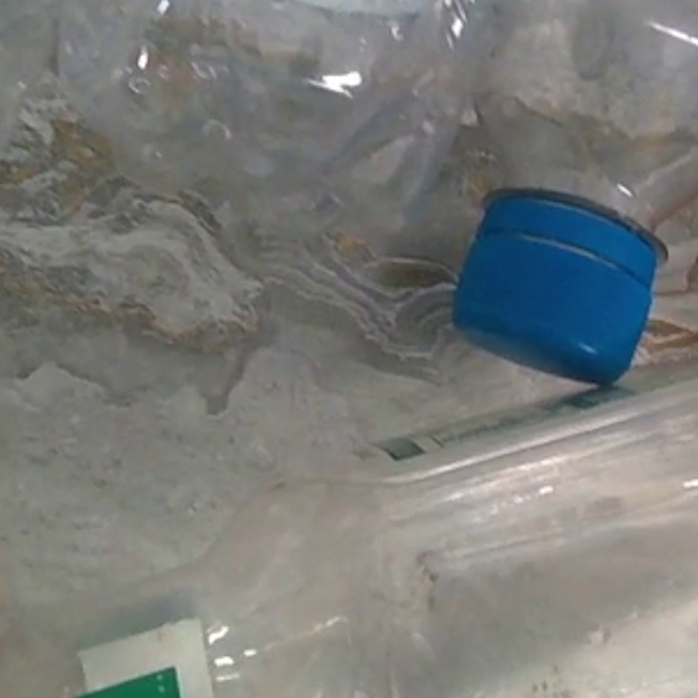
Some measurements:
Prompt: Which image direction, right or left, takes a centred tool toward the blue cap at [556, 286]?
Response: right

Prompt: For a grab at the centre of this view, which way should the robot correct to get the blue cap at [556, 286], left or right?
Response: right

